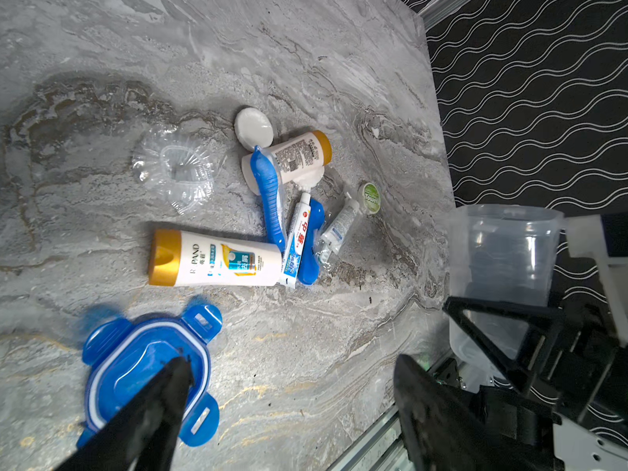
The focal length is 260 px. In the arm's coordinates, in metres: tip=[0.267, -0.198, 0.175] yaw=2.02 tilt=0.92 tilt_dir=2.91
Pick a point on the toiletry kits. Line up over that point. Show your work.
Toiletry kits: at (299, 240)
Where the gripper would land: (171, 321)
Gap right in the picture ~ 0.131 m
Gap up in the picture ~ 0.072 m
Picture right, in the arm's axes = (cos(yaw), sin(yaw)) = (cos(2.02), sin(2.02)) = (-0.434, 0.901)
Picture up, in the arm's axes = (-sin(yaw), cos(yaw)) = (-0.901, -0.434)
Move = gap right * picture right + gap up * picture up = 0.131 * (-0.434, 0.901) + 0.072 * (-0.901, -0.434) = (-0.122, 0.087) m
New position = tip + move = (0.267, -0.198) + (-0.122, 0.087) = (0.145, -0.111) m
Length of the move = sqrt((-0.122)**2 + 0.087**2) = 0.150 m
Lined up to begin with (within 0.02 m)? 0.150 >= 0.02, so no
